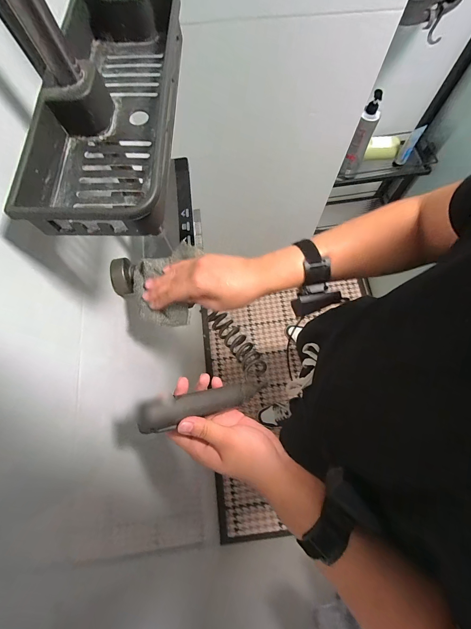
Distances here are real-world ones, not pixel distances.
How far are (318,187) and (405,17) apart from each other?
1.653ft

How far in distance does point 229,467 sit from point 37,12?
431 mm

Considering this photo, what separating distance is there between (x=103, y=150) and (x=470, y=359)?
1.813 feet

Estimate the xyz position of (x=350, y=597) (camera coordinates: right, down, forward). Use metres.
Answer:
(0.118, 0.289, 0.287)

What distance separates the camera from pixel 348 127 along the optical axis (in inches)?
31.73

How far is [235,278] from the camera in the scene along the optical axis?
374 mm

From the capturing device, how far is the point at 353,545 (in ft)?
0.986

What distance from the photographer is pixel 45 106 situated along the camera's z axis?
0.808ft

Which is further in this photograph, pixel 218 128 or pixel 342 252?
pixel 218 128

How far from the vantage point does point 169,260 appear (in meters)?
0.436

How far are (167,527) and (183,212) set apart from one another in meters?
1.290

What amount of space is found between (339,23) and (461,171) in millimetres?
724

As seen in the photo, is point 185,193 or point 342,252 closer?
point 342,252

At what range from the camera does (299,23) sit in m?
0.534

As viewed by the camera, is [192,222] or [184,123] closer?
[192,222]

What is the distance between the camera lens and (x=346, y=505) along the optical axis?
0.996 ft

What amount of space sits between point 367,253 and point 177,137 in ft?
2.357

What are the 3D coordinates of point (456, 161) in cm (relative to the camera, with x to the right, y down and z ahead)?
(77.1, -53.6, 94.0)

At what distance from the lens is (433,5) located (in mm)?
525

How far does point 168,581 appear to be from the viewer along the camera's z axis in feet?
2.769

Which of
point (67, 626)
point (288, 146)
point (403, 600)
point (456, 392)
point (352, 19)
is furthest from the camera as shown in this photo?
point (288, 146)

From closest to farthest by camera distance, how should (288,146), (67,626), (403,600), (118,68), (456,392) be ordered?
(403,600) < (118,68) < (456,392) < (67,626) < (288,146)

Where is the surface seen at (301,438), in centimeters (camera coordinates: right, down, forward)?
(12.9, 24.2, 54.5)
